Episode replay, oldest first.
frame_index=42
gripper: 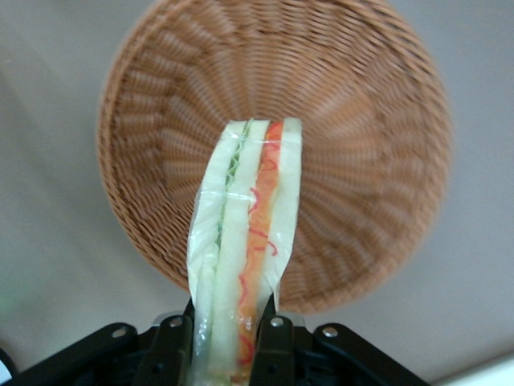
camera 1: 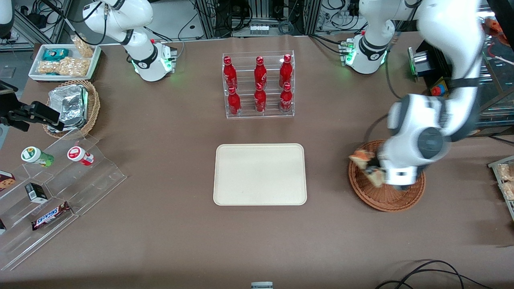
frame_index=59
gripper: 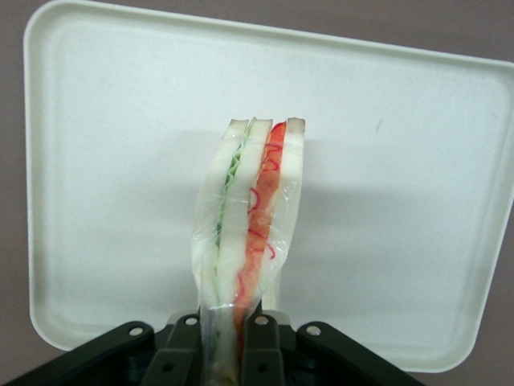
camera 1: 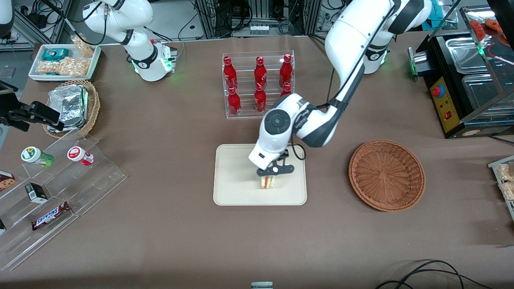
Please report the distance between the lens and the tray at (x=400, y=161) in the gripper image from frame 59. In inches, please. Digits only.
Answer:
9.8
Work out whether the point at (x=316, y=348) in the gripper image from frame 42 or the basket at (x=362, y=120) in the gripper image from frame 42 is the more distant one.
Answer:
basket at (x=362, y=120) in the gripper image from frame 42
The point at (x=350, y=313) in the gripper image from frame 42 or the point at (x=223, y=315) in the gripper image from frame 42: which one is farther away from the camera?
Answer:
point at (x=350, y=313) in the gripper image from frame 42
